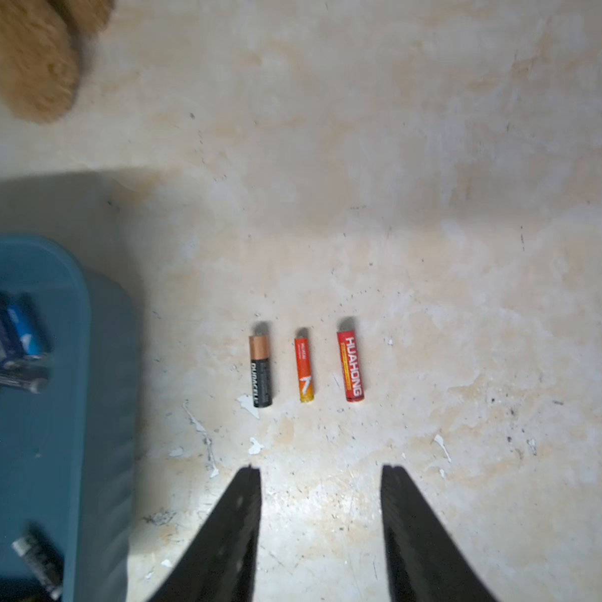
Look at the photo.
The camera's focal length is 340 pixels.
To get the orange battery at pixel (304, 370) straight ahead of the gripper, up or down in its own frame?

down

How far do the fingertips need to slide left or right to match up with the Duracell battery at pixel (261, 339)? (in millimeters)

left: 36 mm

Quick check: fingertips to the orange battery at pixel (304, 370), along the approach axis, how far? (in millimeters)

131 mm

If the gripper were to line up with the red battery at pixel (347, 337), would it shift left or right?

right

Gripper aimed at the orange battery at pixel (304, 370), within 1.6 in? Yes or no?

no

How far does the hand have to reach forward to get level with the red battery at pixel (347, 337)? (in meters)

0.138 m

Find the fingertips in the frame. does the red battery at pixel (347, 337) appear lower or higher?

higher

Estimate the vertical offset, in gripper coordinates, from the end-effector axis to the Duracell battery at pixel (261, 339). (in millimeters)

down: 45 mm

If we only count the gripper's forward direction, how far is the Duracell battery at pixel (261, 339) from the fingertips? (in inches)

5.5 in

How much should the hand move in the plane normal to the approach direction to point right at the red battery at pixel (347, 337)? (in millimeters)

right: 25 mm, down: 42 mm

